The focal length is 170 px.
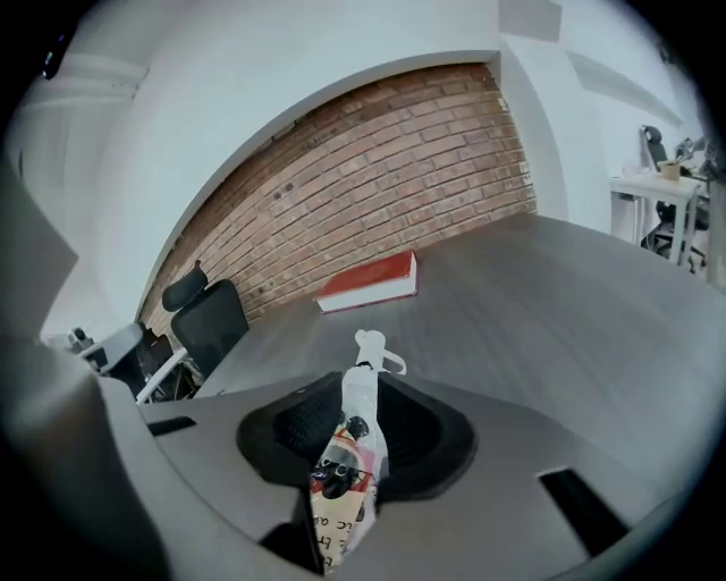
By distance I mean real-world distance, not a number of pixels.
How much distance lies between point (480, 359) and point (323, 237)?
741 millimetres

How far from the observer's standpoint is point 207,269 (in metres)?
0.90

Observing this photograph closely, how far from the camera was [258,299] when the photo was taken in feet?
3.13

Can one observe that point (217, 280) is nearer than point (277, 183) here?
No

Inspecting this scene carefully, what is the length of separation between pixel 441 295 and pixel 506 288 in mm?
120

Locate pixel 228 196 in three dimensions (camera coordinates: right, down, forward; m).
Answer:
(-0.698, -0.479, 0.690)

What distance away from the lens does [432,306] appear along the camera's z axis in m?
0.30

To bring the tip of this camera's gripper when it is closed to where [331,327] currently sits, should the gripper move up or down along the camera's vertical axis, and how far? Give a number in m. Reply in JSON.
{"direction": "down", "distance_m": 0.041}

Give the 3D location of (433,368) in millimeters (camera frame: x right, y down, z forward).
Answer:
(91, 102, 198)

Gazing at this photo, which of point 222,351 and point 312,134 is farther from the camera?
point 222,351

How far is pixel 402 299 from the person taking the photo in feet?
1.23

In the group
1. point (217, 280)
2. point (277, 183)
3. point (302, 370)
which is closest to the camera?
point (302, 370)

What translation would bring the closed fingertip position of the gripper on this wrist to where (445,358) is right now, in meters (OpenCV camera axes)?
(0.115, 0.038, 0.096)

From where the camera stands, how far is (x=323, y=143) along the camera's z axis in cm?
57.6

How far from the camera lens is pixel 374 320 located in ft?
1.15

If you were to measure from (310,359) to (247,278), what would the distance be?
83.0 centimetres

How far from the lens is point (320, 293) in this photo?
0.49 m

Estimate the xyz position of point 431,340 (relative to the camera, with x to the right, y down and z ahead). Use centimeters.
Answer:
(10.2, 7.8, 23.9)

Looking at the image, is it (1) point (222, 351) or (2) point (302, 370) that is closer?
(2) point (302, 370)

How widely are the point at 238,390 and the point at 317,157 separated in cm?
85.6

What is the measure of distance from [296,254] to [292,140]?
0.53m

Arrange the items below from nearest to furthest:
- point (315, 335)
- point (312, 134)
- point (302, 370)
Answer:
point (302, 370) < point (315, 335) < point (312, 134)

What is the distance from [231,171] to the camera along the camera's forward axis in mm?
598

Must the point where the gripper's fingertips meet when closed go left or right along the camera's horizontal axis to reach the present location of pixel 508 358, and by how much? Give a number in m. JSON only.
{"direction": "right", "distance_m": 0.176}

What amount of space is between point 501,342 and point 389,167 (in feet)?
2.33

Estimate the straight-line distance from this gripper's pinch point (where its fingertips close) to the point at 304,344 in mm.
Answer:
326

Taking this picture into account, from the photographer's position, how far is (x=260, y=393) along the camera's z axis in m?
0.26
